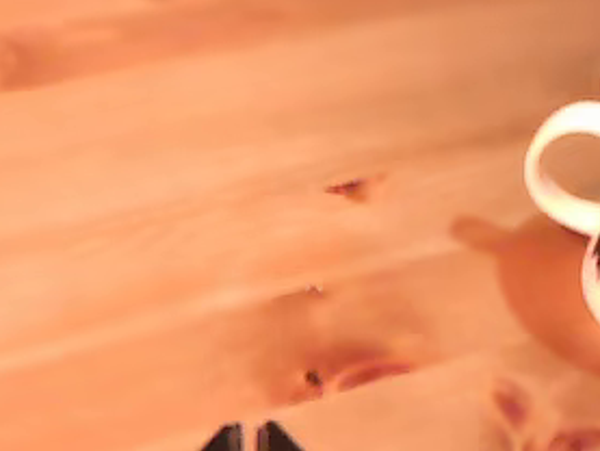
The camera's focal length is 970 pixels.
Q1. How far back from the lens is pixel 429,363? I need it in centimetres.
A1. I'd say 35.5 centimetres.

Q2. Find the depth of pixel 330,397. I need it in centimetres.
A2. Pixel 330,397 sits about 34.0 centimetres away.

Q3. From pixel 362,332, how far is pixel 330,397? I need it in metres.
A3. roughly 0.031 metres

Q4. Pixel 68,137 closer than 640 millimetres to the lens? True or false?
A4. True.

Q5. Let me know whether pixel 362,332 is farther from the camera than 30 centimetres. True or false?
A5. True.

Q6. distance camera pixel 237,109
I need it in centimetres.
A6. About 43.3 centimetres.

